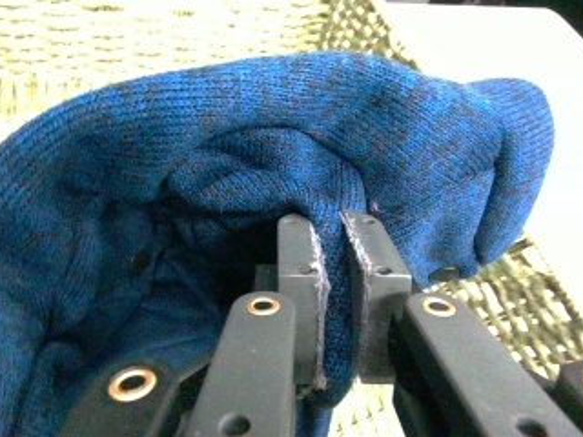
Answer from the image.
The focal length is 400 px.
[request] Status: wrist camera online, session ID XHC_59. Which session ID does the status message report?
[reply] The status message reports session ID XHC_59.
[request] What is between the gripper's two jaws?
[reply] The gripper's jaws are holding a fold of blue knitted fabric.
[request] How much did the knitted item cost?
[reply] The photo can't tell us what the knitted item cost.
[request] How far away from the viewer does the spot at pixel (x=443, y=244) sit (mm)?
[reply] around 142 mm
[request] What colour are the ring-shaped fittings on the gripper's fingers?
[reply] The ring-shaped fittings are a gold or copper colour.
